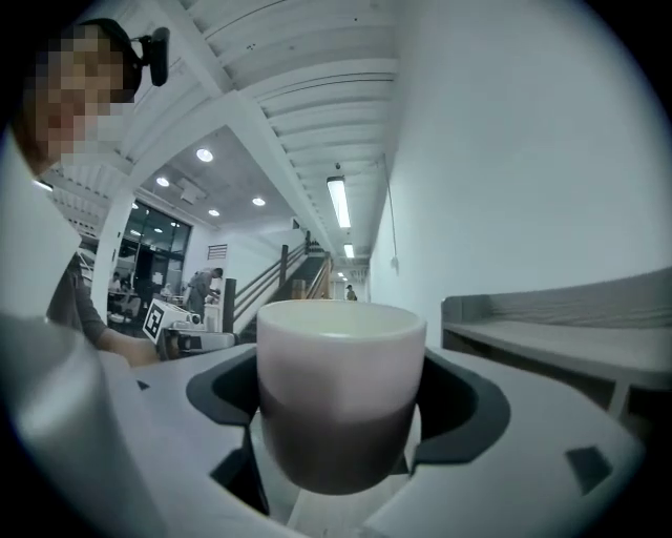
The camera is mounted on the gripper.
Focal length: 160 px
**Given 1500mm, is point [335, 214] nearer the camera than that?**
No

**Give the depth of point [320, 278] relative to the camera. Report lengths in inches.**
About 152.5in.

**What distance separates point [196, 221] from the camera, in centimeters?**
Roughly 671.7cm from the viewpoint.

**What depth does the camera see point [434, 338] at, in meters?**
Point [434, 338] sits about 0.589m away.

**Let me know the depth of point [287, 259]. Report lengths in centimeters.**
Approximately 495.7cm.

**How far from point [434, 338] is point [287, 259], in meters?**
I get 4.865m.

